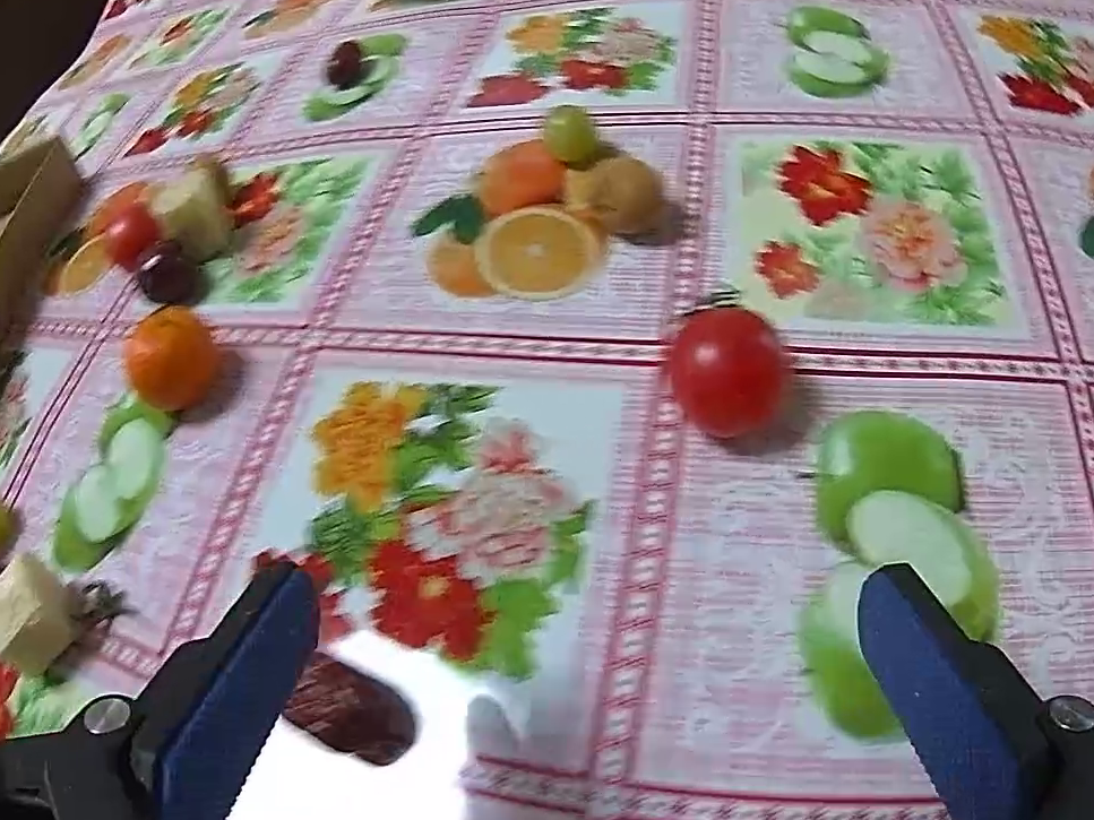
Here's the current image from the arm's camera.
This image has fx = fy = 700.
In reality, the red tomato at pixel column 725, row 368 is 3.0 cm wide.
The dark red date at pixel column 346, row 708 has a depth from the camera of 13.3 cm.
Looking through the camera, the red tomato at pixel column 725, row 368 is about 16.6 cm away.
